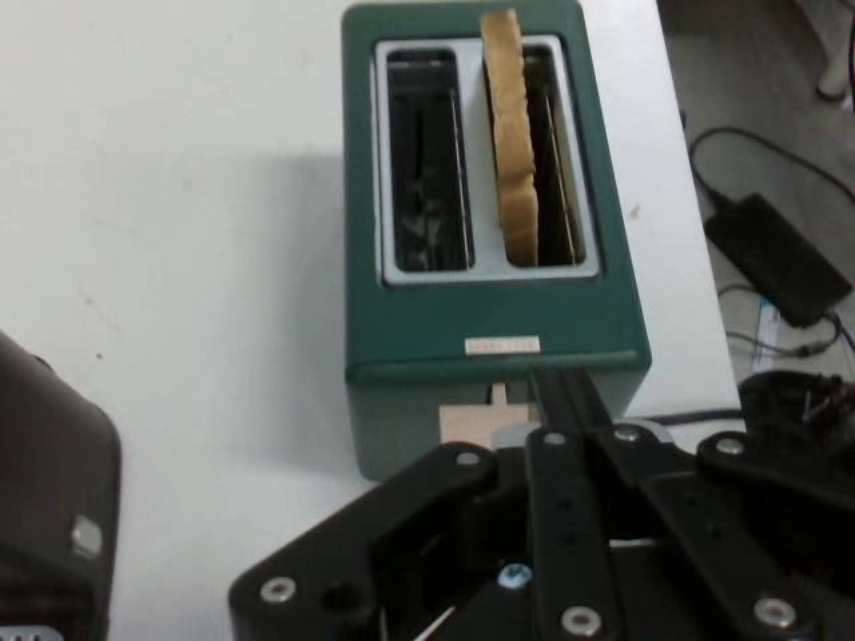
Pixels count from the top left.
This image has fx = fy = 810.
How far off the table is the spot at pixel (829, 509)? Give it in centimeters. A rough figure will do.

33

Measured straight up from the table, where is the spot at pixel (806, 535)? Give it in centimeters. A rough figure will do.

32

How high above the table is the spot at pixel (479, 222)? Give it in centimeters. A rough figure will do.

16

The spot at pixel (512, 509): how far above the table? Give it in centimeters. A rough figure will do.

31

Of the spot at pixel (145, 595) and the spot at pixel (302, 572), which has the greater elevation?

spot at pixel (302, 572)

